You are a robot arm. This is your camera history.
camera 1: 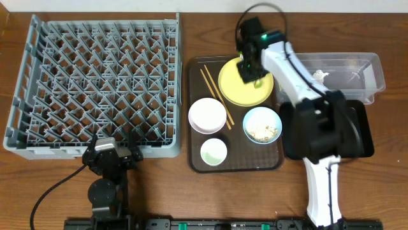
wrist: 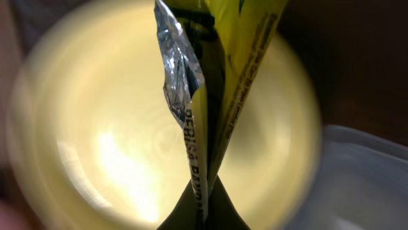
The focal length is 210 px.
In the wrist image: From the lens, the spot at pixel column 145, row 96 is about 146 mm away.
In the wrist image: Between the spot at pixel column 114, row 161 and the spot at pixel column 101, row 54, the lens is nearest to the spot at pixel column 101, row 54.
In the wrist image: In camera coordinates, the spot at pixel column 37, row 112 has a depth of 143 mm.
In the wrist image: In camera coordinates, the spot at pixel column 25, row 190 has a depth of 157 mm.
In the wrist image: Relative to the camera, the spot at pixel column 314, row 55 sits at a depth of 149 mm.
